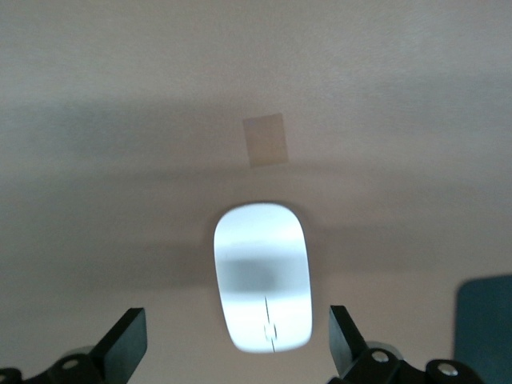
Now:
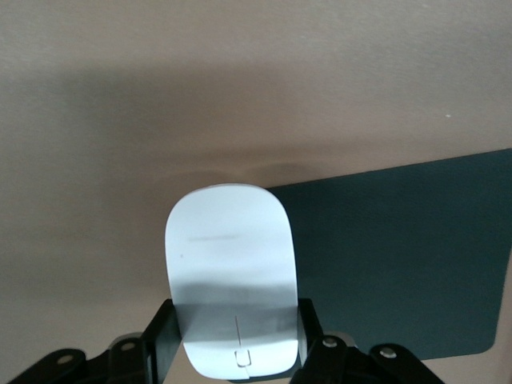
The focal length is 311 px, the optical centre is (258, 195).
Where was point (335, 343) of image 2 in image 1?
on the gripper
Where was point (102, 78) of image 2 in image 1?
[439, 186]
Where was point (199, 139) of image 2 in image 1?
[499, 234]
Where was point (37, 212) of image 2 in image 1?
[342, 288]
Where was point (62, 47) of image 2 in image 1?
[417, 163]
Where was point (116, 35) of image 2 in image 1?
[462, 156]
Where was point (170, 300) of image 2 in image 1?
on the gripper
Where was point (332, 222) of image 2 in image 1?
out of view
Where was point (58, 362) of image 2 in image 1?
on the gripper
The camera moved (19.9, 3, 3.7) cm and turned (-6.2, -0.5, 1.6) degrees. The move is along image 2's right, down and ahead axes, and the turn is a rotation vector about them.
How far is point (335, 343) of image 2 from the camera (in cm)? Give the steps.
Same point in image 1: it moves with the camera, so can't triangulate
Depth ≈ 11.2 cm
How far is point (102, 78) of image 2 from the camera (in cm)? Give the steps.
Same point in image 1: (439, 186)
Lens distortion: small
With the camera's turn undone = (439, 186) rotated by (6.2, 0.5, -1.6) degrees = (444, 147)
Parallax in x = 444 − 102 = 342 px
Pixels from centre = 444 − 258 = 186 px
Depth = (focal length × move right − pixels from centre × move ahead) / parallax = (311 × 19.9 − 186 × 3.7) / 342 = (6188.9 − 688.2) / 342 = 5500.7 / 342 = 16.1 cm
